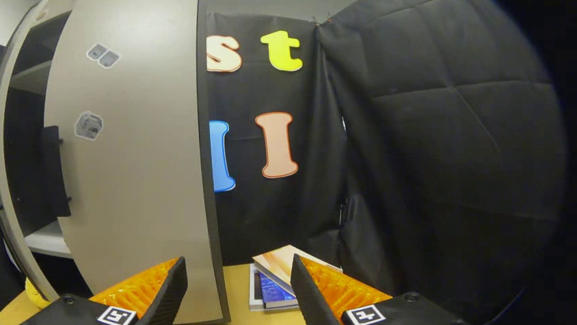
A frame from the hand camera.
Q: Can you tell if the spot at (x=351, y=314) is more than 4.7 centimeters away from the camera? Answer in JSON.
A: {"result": true}
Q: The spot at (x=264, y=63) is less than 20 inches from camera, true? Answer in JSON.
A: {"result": false}
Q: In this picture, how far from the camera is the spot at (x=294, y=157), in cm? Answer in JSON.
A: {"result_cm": 95.4}
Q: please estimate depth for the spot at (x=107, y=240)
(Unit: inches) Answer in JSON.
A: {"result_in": 8.0}
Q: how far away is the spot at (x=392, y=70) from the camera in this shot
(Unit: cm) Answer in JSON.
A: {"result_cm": 64.6}
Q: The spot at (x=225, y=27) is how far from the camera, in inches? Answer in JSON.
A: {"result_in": 33.4}
